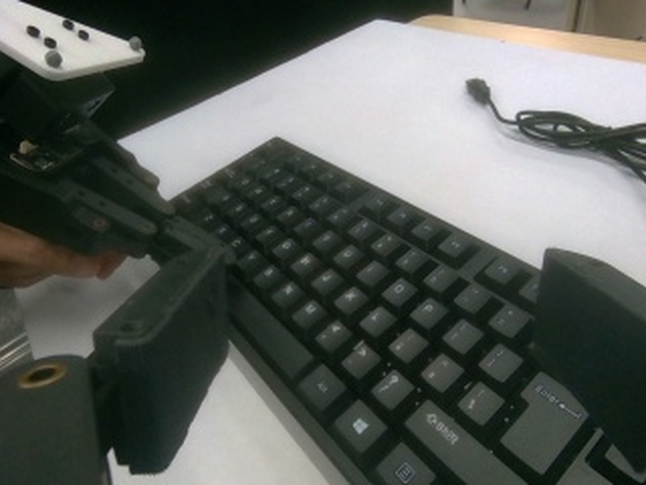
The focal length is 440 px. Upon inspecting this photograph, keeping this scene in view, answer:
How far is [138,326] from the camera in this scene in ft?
0.229

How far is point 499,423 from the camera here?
0.519 feet

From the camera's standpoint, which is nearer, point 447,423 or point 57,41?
point 447,423

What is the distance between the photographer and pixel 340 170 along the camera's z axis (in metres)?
0.297

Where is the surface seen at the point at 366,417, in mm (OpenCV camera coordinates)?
(17, 68, 171)

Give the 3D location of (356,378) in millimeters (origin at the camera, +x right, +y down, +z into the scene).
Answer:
(14, 57, 183)

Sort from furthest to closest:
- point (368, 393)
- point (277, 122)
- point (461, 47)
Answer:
point (461, 47) > point (277, 122) > point (368, 393)

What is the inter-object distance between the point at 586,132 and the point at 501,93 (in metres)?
0.106

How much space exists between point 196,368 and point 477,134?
31.0 cm

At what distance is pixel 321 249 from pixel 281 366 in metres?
0.072

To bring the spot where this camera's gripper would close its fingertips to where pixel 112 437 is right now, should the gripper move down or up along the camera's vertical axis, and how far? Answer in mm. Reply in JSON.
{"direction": "down", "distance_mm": 23}

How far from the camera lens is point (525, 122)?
0.317 metres

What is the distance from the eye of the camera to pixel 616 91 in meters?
0.340

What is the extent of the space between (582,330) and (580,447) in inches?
3.69

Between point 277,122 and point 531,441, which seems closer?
point 531,441

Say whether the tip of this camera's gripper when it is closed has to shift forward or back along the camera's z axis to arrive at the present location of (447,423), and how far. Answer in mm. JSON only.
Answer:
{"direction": "forward", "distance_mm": 49}

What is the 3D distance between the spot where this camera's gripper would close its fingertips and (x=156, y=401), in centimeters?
6.1

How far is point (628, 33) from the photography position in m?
1.730

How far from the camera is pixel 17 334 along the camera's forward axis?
1.199m

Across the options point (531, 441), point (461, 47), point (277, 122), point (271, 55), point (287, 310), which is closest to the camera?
point (531, 441)

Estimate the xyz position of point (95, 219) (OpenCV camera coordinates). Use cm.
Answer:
(-10.9, -1.1, 21.5)

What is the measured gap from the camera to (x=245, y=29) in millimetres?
540

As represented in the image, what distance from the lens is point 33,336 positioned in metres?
0.272

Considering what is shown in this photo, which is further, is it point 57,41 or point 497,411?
point 57,41

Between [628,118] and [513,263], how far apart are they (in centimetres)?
19.8

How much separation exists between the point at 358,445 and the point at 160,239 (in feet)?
0.473

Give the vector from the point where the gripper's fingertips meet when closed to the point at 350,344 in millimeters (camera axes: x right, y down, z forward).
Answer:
(-1, 39, 86)
